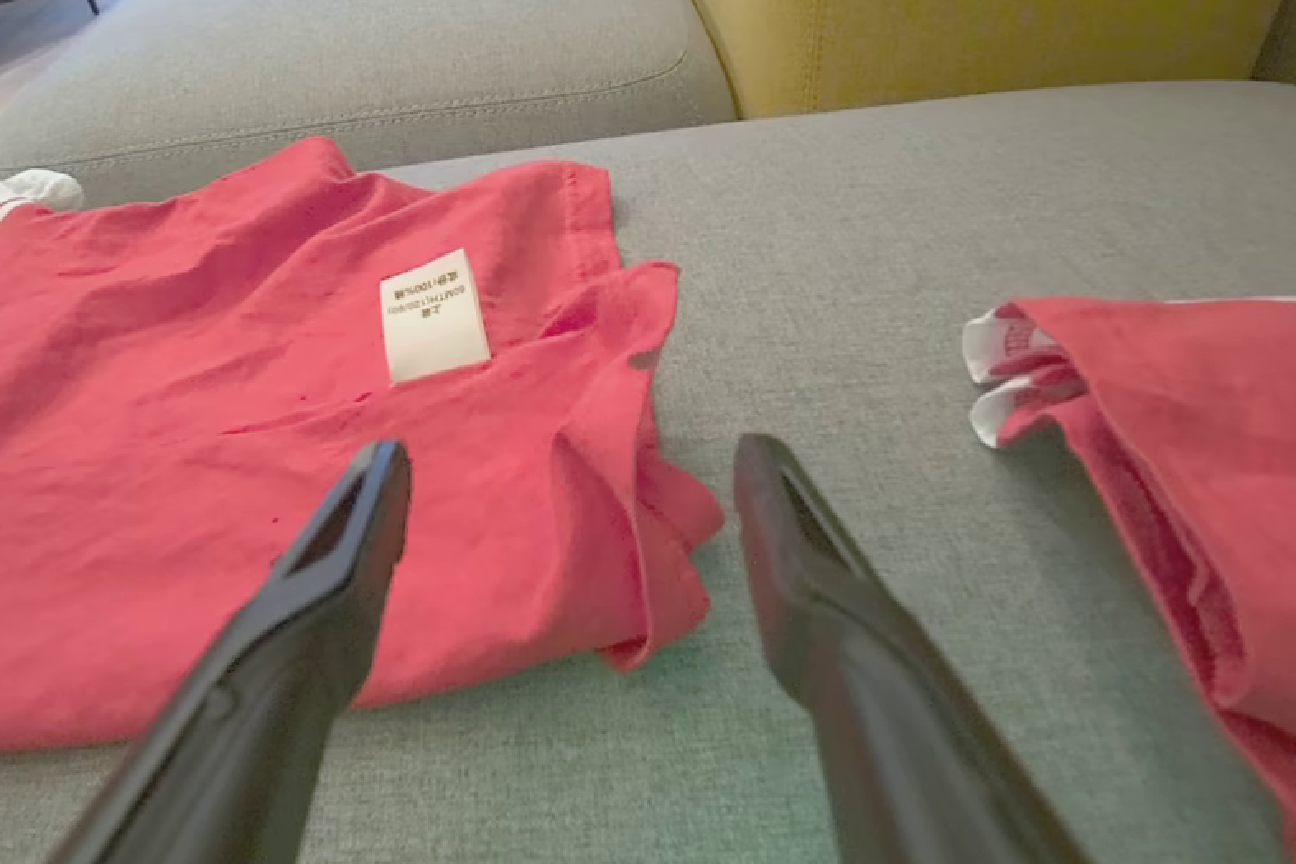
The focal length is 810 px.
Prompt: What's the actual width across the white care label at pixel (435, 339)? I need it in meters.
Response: 0.026 m

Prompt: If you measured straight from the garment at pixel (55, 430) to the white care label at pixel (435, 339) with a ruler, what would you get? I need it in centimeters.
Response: 12.2 cm

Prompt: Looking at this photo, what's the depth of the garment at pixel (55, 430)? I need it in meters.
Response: 0.237 m

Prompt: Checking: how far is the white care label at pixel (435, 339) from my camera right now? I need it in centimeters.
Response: 20.7 cm

